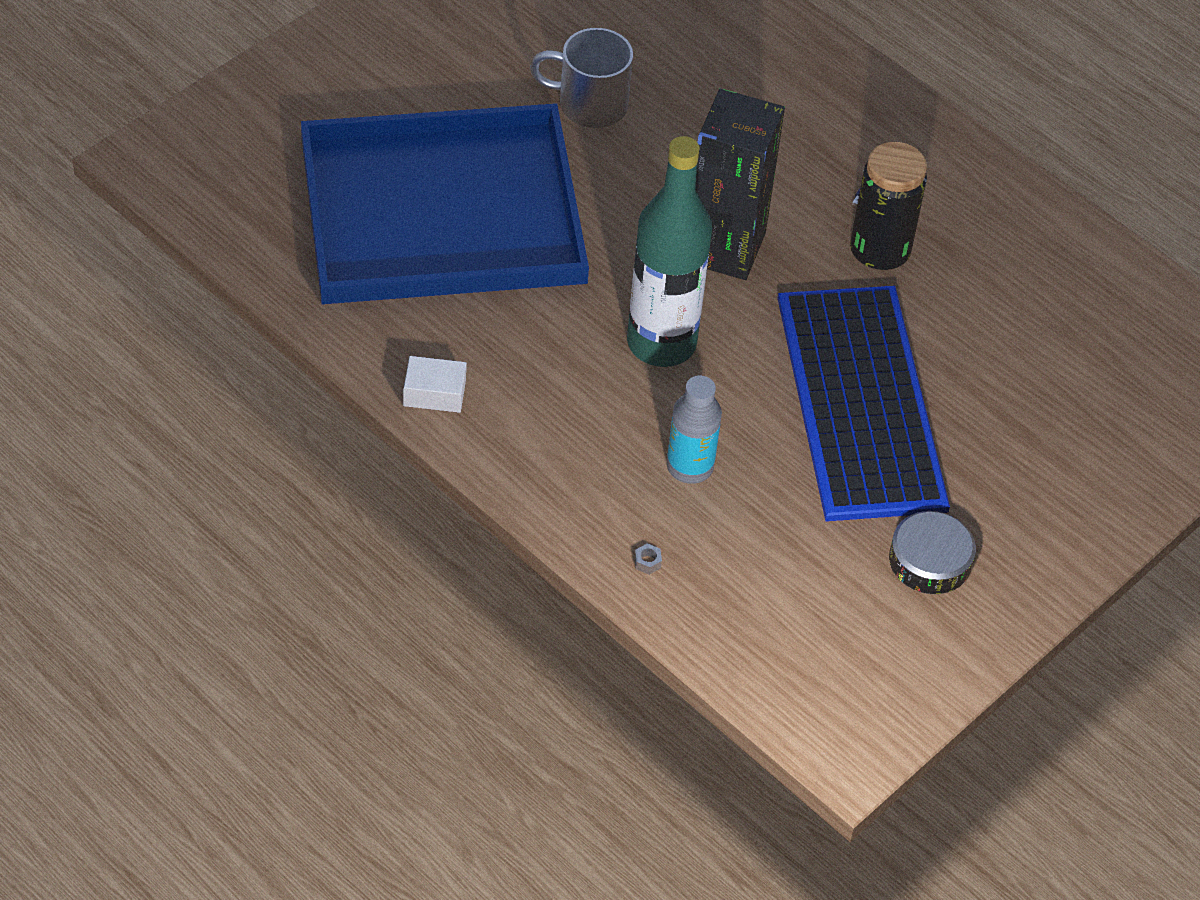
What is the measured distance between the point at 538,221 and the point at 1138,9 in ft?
5.048

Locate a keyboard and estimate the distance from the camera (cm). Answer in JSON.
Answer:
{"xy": [862, 404], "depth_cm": 308.3}

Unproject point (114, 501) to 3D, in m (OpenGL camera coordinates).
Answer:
(-0.625, -0.066, -3.759)

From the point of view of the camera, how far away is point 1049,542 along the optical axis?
3.008 meters

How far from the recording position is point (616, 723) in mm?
3598

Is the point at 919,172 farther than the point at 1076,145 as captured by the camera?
No

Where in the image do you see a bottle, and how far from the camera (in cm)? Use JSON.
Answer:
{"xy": [670, 265], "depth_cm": 298.9}

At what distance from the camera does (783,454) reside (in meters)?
3.058

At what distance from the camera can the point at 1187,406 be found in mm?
3128

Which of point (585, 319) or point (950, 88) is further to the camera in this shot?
point (950, 88)

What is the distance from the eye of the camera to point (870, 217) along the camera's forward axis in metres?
3.158

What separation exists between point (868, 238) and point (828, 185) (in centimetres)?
13.5

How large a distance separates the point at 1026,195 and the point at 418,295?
2.311 feet

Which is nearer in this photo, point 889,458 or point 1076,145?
point 889,458

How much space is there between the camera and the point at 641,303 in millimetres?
3057

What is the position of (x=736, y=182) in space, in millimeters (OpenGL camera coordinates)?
(144, 283, -3086)

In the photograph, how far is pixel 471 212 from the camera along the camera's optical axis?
3235 millimetres

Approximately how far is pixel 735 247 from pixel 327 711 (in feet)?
2.748

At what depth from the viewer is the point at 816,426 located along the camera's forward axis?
10.057 feet
